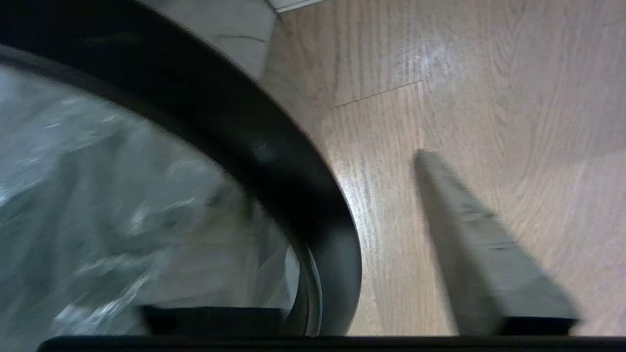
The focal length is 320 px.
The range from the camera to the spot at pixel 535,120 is 19.3 in.
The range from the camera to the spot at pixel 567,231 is 24.6 in.
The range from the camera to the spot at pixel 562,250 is 25.4 in.
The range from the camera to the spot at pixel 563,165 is 21.6 in.
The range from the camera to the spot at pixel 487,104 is 18.1 in.
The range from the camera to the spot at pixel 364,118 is 17.1 in.
